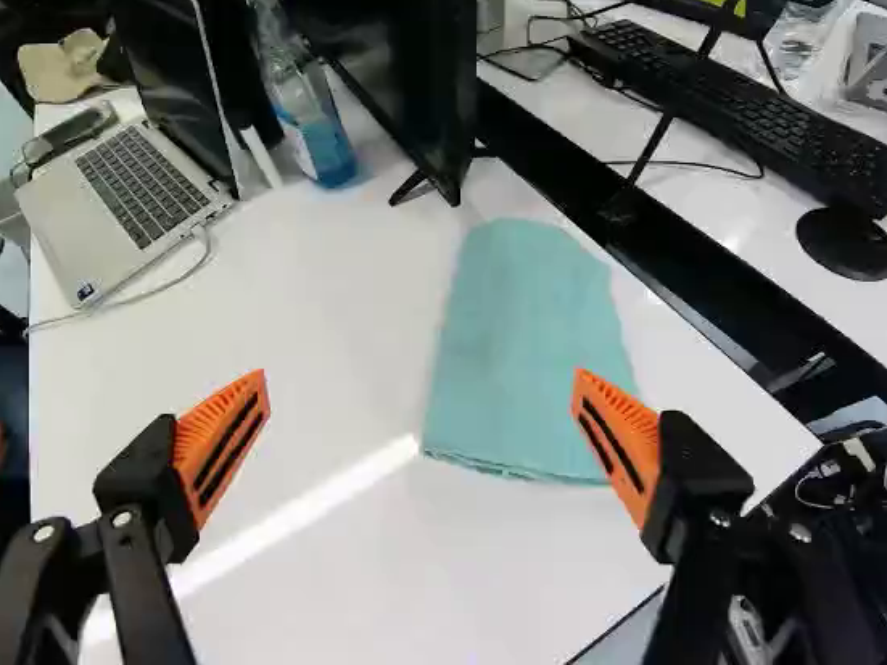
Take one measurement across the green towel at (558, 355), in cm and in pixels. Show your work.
Actual size ≈ 16.5 cm
Edge pixels: (441, 334), (629, 368)
Apparent size = √((629 - 441)² + (368 - 334)²) = 191 px
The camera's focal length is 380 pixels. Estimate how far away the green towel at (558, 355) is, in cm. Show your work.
Depth = focal length × actual size / apparent size = 380 × 16.5 / 191 = 32.8 cm
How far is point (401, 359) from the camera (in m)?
0.368
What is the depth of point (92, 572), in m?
0.101
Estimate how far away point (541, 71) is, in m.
0.576
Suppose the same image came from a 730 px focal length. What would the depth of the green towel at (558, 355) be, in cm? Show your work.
Depth = focal length × actual size / apparent size = 730 × 16.5 / 191 = 63.1 cm
